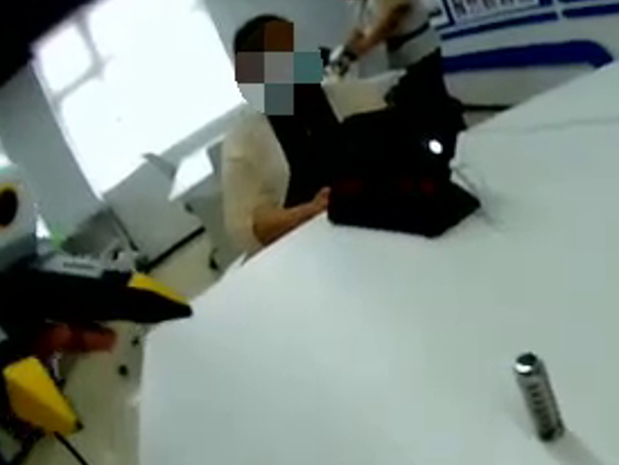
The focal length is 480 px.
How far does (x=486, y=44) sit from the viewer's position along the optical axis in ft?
10.105

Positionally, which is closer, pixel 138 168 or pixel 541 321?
pixel 541 321

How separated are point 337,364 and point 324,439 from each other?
0.077 metres

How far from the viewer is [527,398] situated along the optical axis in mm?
198

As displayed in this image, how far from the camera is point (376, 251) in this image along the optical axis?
1.678 ft

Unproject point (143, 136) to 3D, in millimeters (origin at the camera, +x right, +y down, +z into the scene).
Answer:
(-1538, -874, 4061)

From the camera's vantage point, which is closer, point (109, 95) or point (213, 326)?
point (213, 326)

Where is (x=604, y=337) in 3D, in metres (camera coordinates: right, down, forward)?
(0.178, 0.062, 0.243)

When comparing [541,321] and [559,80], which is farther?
[559,80]

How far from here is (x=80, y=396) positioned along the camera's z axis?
286.8cm

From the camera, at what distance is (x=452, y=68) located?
365.5cm

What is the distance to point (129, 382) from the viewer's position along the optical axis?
2543 millimetres

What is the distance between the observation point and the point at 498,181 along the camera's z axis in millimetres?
519

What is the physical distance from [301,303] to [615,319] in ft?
1.041

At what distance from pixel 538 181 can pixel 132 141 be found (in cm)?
411.7

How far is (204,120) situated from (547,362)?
4223mm

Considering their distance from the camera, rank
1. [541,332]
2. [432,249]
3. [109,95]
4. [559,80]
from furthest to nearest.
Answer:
[109,95], [559,80], [432,249], [541,332]

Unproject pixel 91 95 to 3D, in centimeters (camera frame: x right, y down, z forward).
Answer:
(-204.9, -124.8, 387.2)

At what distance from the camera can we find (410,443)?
259 millimetres

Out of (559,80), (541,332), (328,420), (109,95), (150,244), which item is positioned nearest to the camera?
(541,332)

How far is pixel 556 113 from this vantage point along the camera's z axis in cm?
64.7

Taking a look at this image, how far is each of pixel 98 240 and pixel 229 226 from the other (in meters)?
3.496

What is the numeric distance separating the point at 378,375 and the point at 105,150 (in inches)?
167.10
